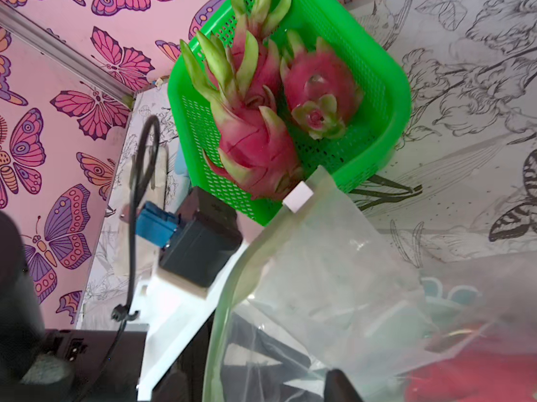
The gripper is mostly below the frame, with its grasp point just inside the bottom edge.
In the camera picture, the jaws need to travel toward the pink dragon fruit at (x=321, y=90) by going up.
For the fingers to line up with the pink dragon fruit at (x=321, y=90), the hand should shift 7.3 centimetres right.
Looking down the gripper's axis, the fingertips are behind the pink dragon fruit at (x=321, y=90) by 32.1 centimetres.
